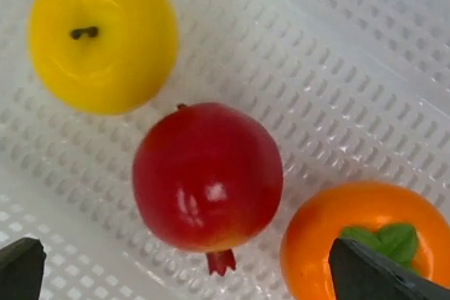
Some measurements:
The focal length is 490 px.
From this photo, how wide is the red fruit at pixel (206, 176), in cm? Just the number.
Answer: 7.4
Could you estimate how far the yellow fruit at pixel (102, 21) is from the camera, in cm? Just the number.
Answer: 23.1
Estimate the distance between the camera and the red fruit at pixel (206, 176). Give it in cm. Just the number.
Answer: 22.2
